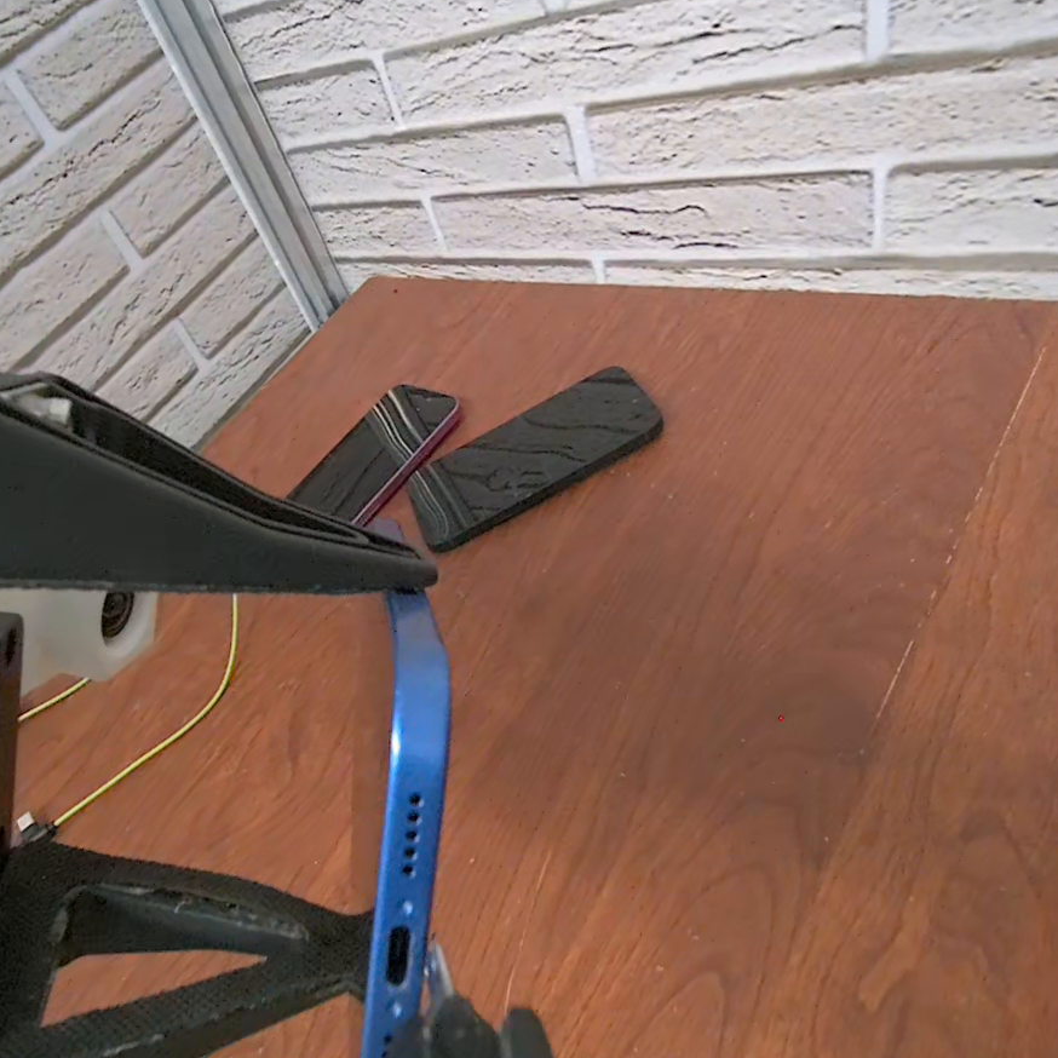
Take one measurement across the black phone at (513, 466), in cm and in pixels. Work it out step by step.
Real size ≈ 14.5 cm
Opposite edges: (417, 518), (648, 395)
Apparent size = sqrt((648 - 417)^2 + (518 - 395)^2) = 262 px
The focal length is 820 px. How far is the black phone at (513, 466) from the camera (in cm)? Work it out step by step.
Depth = focal length * real size / apparent size = 820 * 14.5 / 262 = 45.4 cm
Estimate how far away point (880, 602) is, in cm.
33.3
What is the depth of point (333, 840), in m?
0.356
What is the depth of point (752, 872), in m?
0.285
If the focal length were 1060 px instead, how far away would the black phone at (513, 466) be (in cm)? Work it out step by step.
Depth = focal length * real size / apparent size = 1060 * 14.5 / 262 = 58.7 cm
